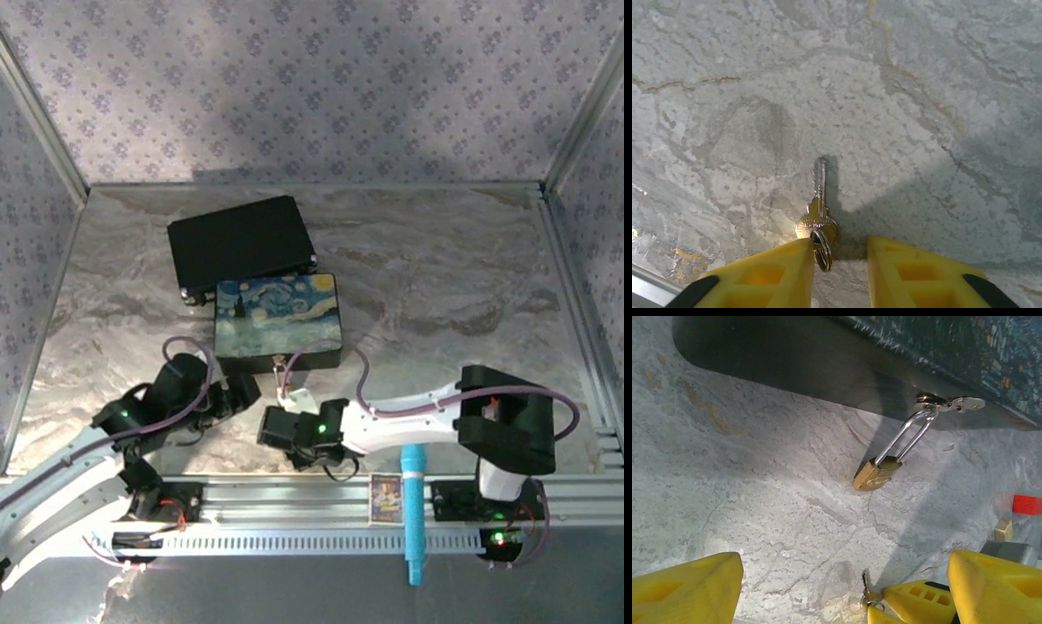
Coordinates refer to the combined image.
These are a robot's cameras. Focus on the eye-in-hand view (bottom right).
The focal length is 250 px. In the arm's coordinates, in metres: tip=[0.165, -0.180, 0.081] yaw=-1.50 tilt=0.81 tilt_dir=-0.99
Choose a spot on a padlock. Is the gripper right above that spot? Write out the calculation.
Padlock: at (877, 474)
Going straight down, the gripper lands at: (761, 523)
Error right in the picture: about 0.071 m
Error up in the picture: about 0.024 m
Picture right, in the arm's axes = (cos(yaw), sin(yaw)) = (cos(-1.50), sin(-1.50)) = (0.071, -0.997)
Picture up, in the arm's axes = (-sin(yaw), cos(yaw)) = (0.997, 0.071)
Move = error right * picture right + error up * picture up = 0.071 * (0.071, -0.997) + 0.024 * (0.997, 0.071) = (0.029, -0.069) m
New position = tip + move = (0.165, -0.180) + (0.029, -0.069) = (0.194, -0.249) m
Distance to move = sqrt(0.029^2 + (-0.069)^2) = 0.075 m
Lined up (within 0.02 m)? 0.075 >= 0.02, so no
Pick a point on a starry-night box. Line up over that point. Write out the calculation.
Starry-night box: at (939, 342)
Going straight down, the gripper lands at: (761, 523)
Error right in the picture: about 0.031 m
Error up in the picture: about 0.080 m
Picture right, in the arm's axes = (cos(yaw), sin(yaw)) = (cos(-1.50), sin(-1.50)) = (0.071, -0.997)
Picture up, in the arm's axes = (-sin(yaw), cos(yaw)) = (0.997, 0.071)
Move = error right * picture right + error up * picture up = 0.031 * (0.071, -0.997) + 0.080 * (0.997, 0.071) = (0.082, -0.025) m
New position = tip + move = (0.165, -0.180) + (0.082, -0.025) = (0.247, -0.205) m
Distance to move = sqrt(0.082^2 + (-0.025)^2) = 0.086 m
Lined up already (within 0.02 m)? 0.086 >= 0.02, so no
